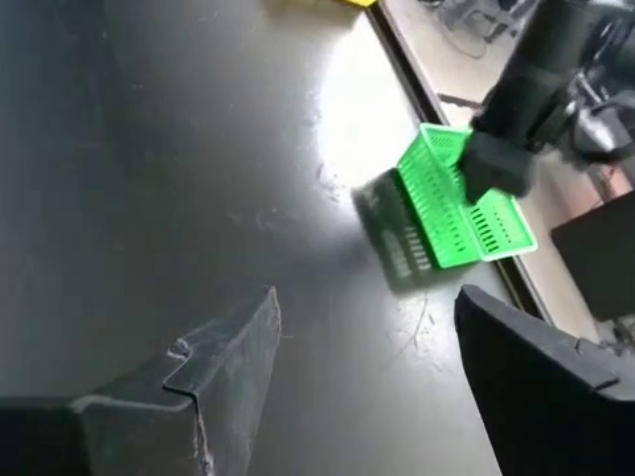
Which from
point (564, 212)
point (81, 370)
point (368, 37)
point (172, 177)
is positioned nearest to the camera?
point (81, 370)

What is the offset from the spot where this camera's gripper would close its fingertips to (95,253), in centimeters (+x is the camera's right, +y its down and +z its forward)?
(-15.8, -0.9, 17.4)

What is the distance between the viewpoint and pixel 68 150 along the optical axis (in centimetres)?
30.6

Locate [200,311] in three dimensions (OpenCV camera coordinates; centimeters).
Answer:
(-8.1, 5.1, 30.1)

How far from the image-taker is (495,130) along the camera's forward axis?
397 millimetres

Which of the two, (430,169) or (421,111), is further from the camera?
(421,111)

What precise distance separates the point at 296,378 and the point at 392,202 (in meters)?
0.244

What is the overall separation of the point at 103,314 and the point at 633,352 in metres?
3.075

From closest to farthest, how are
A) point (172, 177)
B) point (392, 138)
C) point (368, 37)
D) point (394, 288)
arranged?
point (172, 177) → point (394, 288) → point (392, 138) → point (368, 37)

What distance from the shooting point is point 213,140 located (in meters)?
0.385

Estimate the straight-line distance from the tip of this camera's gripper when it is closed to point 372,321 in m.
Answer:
0.281

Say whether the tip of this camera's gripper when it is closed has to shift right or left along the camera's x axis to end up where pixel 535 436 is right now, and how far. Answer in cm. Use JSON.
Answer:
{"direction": "right", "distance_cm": 2.2}

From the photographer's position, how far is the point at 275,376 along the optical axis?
12.09 inches

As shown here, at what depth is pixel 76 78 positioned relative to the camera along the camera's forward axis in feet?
1.111

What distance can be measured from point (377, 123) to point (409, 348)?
0.970ft

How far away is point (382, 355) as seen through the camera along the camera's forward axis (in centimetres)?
36.9

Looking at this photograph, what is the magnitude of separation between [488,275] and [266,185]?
30.1 cm

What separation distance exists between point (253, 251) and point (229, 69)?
0.211 metres

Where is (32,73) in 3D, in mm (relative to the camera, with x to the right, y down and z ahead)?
(-209, -121, 321)

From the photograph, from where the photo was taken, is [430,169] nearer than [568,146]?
No

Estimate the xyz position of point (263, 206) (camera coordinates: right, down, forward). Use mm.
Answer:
(-46, -27, 379)

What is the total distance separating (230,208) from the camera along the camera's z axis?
35.8 cm

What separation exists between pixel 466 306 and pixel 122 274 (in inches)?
9.77

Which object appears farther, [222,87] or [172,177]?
[222,87]

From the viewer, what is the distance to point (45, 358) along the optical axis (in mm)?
240

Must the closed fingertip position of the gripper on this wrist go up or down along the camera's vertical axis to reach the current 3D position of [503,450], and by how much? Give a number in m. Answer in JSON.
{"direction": "down", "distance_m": 0.023}

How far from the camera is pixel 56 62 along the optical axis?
33.6 centimetres
